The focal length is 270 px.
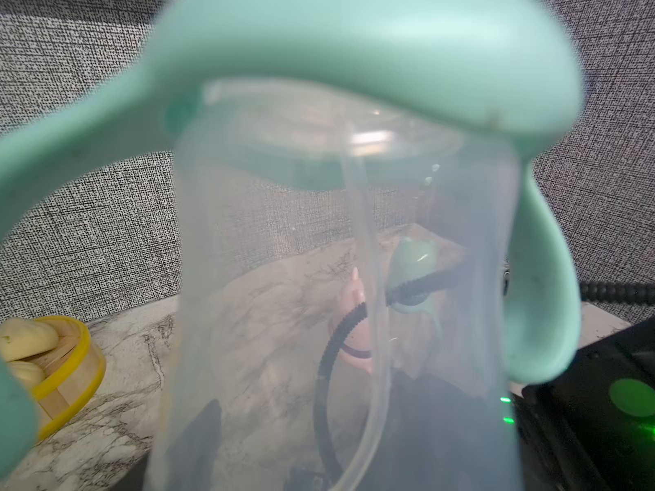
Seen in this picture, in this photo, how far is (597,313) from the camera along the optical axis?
52.6 centimetres

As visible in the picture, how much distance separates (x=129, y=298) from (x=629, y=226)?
97.5 centimetres

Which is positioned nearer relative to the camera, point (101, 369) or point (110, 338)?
point (101, 369)

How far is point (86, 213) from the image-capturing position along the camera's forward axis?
462 millimetres

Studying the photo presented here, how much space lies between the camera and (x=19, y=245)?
43.1cm

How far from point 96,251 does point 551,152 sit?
37.32 inches

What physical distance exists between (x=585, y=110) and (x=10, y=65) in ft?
3.163

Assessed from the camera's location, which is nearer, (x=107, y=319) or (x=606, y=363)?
(x=606, y=363)

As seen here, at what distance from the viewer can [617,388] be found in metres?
0.121

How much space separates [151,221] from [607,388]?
61.2 centimetres

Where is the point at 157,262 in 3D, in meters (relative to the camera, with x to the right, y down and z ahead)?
(-0.337, 0.032, 0.537)

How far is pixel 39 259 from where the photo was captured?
44.5cm

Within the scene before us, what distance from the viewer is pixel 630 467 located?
10.9cm

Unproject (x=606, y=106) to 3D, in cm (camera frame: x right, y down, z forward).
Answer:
(53.1, -24.9, 53.6)

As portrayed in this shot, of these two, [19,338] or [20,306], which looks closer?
[19,338]

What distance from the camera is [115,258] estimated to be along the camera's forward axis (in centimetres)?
49.9

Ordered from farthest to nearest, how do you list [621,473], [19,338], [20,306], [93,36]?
[20,306]
[93,36]
[19,338]
[621,473]

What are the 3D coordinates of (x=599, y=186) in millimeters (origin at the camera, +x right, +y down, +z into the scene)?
(551, -112, 567)

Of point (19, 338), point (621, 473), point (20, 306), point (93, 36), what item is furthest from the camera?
point (20, 306)

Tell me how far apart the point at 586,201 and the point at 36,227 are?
40.60 inches

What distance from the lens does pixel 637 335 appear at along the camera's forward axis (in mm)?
128

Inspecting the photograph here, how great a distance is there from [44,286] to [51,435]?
0.253 metres

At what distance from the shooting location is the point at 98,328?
1.498ft
